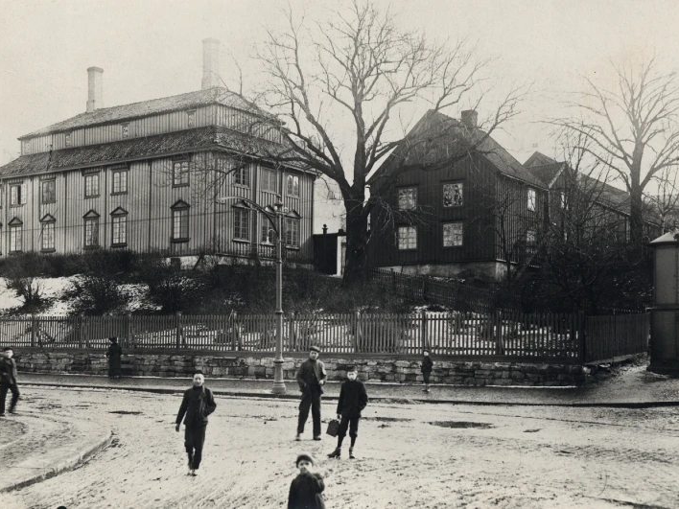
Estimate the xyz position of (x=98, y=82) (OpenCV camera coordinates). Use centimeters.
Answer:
(-387, -275, 1176)

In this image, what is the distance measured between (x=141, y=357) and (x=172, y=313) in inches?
66.2

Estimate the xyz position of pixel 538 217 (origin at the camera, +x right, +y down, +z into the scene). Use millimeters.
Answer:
(7565, -1422, 27623)

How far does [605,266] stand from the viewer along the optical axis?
67.9 feet

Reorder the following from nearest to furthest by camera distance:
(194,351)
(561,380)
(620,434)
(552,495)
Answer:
(552,495) → (620,434) → (561,380) → (194,351)

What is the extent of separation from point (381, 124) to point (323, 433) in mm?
16999

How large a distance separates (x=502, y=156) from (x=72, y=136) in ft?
65.7

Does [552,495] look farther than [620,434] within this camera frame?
No

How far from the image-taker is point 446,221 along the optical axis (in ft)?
123

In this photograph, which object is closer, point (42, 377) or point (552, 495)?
point (552, 495)

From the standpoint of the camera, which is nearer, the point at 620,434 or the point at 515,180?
the point at 620,434

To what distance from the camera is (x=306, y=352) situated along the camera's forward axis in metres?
20.8

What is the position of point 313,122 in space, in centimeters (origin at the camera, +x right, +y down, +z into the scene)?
(-95, -477, 2633)

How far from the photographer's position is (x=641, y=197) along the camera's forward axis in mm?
23154

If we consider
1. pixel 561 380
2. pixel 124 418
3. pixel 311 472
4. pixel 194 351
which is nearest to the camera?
pixel 311 472

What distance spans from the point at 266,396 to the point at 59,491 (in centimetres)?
1050

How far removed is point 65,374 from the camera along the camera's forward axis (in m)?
24.8

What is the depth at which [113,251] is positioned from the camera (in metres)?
26.0

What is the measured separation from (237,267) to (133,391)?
5.44 m

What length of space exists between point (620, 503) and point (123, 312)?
20.6 m

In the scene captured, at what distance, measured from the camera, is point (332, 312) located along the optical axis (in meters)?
22.1

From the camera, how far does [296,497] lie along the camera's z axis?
570cm

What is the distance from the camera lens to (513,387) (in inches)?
723
